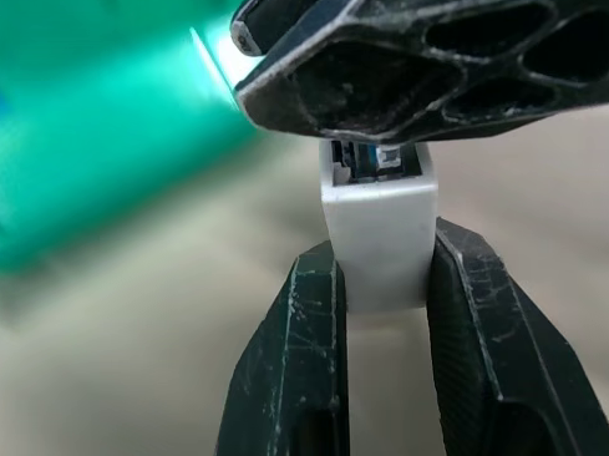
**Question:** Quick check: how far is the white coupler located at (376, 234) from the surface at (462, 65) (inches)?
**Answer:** Just about 1.3 inches.

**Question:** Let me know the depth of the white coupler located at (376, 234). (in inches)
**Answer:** It's 3.1 inches away.

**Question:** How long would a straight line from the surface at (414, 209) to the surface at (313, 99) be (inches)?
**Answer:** Around 1.0 inches.

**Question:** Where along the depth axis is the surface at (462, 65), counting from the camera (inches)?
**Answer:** Looks like 2.2 inches.

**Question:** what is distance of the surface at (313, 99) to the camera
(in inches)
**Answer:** The depth is 2.5 inches.

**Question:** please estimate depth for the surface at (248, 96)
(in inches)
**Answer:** 2.6 inches or so.

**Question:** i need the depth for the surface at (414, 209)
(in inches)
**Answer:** Somewhere near 3.0 inches.

